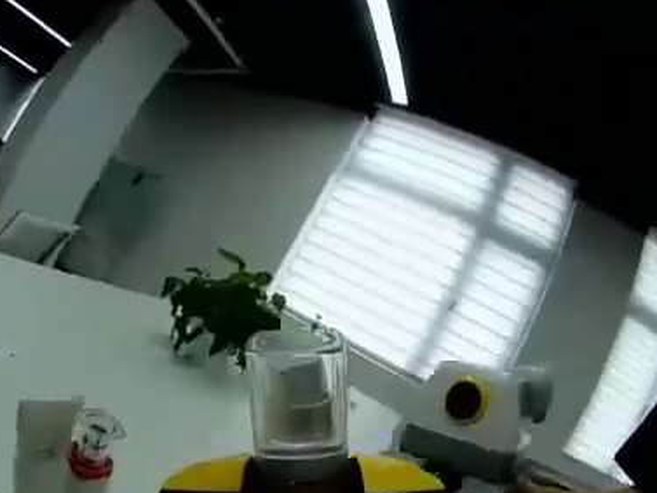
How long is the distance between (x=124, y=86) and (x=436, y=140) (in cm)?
257.2

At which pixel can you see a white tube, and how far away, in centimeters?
(44, 471), 17.7 centimeters

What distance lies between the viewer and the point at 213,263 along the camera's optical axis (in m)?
2.800

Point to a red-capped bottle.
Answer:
(86, 474)

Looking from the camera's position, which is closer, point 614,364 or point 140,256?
point 614,364

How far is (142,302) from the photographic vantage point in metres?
1.330

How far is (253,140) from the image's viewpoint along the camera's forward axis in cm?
308.8

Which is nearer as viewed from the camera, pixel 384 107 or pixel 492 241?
pixel 492 241

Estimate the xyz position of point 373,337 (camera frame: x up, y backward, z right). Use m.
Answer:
(-0.612, -2.451, 0.314)

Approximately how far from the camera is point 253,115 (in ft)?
10.453

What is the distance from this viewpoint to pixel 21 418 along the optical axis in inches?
6.30

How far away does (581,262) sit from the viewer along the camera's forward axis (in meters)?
2.205

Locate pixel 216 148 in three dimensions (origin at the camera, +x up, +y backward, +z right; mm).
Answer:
(897, -3139, -984)

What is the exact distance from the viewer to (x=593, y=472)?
174.6 cm

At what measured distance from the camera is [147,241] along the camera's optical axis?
9.832ft

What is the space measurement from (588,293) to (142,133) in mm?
4301

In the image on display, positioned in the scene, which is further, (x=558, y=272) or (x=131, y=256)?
(x=131, y=256)

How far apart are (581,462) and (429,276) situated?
1806 millimetres

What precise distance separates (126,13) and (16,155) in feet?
4.584
